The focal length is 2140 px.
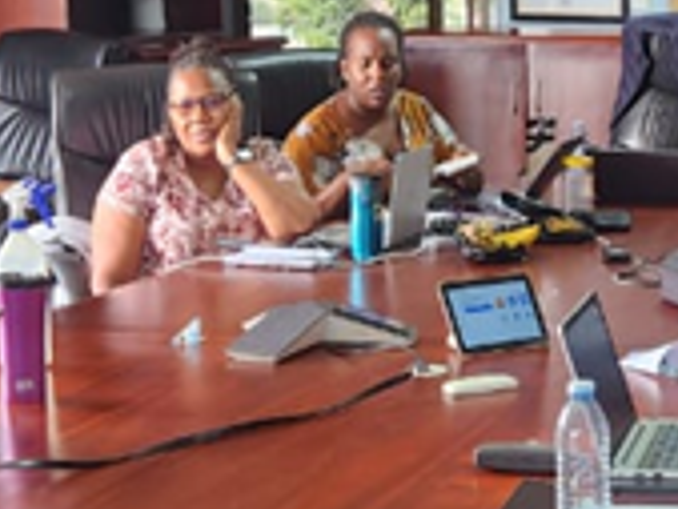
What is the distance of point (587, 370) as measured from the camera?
2844 mm

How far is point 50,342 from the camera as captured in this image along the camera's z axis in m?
3.70

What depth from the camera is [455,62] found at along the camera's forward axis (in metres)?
7.69

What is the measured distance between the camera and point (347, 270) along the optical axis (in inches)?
176

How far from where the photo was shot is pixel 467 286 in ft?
11.8

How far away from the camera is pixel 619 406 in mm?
2897

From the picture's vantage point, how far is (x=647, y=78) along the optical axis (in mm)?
7422

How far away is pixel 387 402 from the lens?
3.17 metres

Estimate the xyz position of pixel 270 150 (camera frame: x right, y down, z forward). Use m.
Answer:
(-0.15, -0.24, 5.01)

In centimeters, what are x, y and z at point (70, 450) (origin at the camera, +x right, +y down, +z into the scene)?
(-35, 26, 291)

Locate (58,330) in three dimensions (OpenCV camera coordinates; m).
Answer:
(-0.48, 0.13, 3.85)

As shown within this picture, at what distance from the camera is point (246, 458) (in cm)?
284
